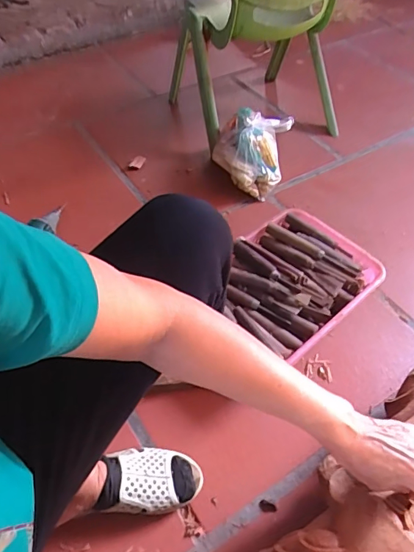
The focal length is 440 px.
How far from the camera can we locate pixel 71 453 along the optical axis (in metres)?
0.424

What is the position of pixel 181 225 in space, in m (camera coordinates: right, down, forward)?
(-0.025, -0.050, 0.434)

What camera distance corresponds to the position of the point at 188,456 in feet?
2.127

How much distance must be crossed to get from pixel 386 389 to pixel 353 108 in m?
0.887

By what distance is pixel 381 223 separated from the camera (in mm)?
998

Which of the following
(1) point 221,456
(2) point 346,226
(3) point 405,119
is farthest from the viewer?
(3) point 405,119

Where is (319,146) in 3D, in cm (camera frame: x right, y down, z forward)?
(29.7, -34.1, 115.8)

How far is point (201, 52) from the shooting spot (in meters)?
1.095

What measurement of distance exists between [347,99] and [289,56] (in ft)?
0.869

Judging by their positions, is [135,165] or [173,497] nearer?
[173,497]

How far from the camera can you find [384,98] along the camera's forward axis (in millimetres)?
1344

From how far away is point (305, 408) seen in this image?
40.4cm

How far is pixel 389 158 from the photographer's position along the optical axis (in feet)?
3.766

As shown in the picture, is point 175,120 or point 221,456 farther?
point 175,120

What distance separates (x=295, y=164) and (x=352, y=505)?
82.2 centimetres

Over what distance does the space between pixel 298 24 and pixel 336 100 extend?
1.006ft

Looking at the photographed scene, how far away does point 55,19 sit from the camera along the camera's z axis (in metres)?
1.416

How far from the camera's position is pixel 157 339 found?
345 mm

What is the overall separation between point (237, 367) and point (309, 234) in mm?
539

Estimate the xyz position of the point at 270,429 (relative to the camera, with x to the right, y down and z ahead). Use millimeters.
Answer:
(97, 235, 670)

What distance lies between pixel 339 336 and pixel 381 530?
0.402 meters

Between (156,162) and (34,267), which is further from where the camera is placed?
(156,162)

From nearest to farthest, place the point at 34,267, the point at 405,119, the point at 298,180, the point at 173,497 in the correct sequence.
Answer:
the point at 34,267 < the point at 173,497 < the point at 298,180 < the point at 405,119
